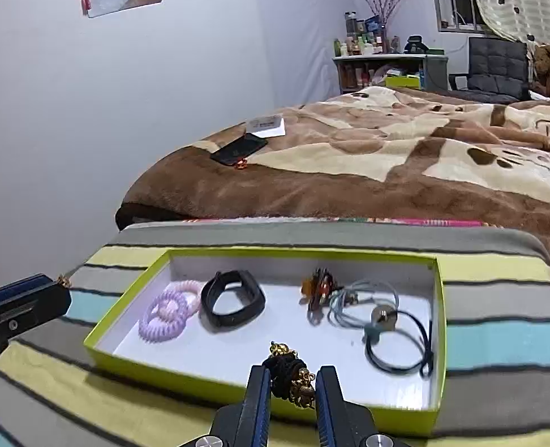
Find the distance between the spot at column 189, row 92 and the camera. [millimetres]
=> 1701 millimetres, roughly.
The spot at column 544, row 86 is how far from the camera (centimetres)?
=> 164 centimetres.
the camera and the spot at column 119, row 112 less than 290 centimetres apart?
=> Yes.
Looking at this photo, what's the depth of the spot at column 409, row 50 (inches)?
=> Looks like 86 inches.
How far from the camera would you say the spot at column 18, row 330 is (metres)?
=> It's roughly 0.13 metres from the lens.
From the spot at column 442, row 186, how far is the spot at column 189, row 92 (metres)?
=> That's roughly 1.46 metres.
